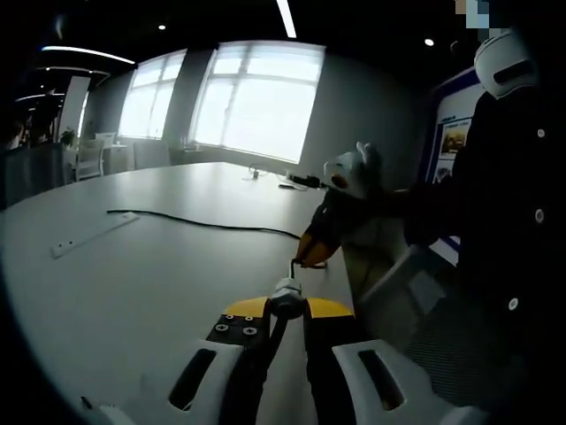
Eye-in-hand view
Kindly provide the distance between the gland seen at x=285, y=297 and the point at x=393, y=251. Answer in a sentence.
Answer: In the real scene, the gland seen at x=285, y=297 and the point at x=393, y=251 are separated by 2593 mm, point to point.
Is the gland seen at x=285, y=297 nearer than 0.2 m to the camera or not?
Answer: Yes.
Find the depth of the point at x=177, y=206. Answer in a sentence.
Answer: The distance from the camera to the point at x=177, y=206 is 555 mm.
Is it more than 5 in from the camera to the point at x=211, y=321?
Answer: Yes.
